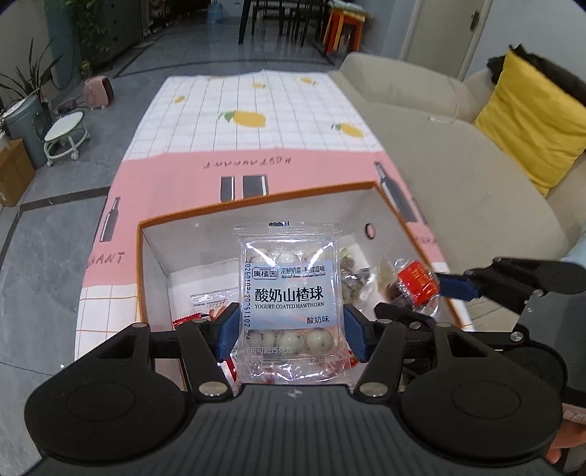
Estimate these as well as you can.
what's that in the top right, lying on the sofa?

it's a yellow cushion, with something black behind it.

Tell me if the orange-rimmed box @ (154, 264) is nearer to the camera than 20 inches. Answer yes or no.

yes

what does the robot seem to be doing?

moving snack packs into or out of a box

how about pixel (440, 242), is it farther than 10 inches from the camera
Answer yes or no.

yes

What's the camera's distance to pixel (96, 280)?

About 12.7 inches from the camera.

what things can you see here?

snack packs, open box, table, sofa, yellow cushion, stool, plant, robot grippers

